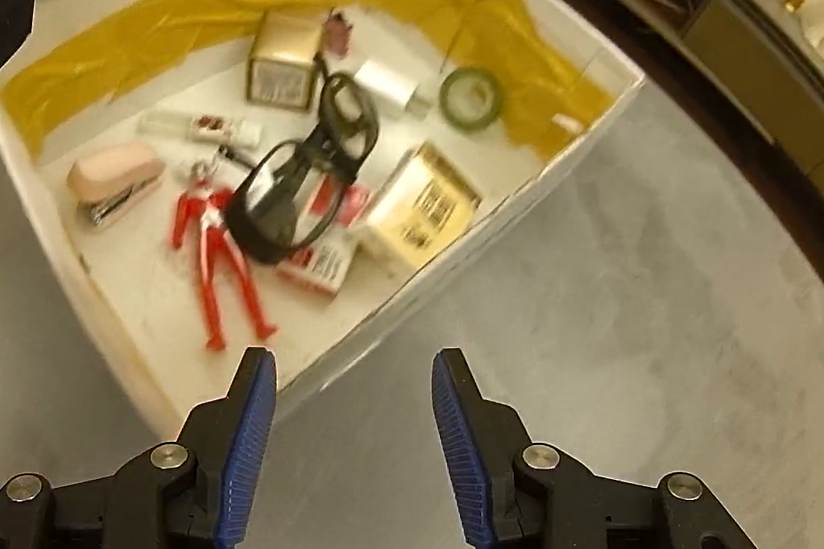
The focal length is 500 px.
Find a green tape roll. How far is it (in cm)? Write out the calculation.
Location: (467, 97)
Endpoints: (438, 100), (503, 100)
Apparent span = 503 − 438 = 65 px
Physical span ≈ 4.7 cm
Distance = focal length × physical span / apparent span = 500 × 4.7 / 65 = 36.2 cm
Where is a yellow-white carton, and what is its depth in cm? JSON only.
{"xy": [424, 201], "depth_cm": 27.9}
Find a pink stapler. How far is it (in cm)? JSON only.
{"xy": [118, 183], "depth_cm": 25.5}
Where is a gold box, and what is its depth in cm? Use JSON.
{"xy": [283, 64], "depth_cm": 29.9}
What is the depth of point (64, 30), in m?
0.22
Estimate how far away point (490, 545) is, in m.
0.06
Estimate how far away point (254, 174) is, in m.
0.26
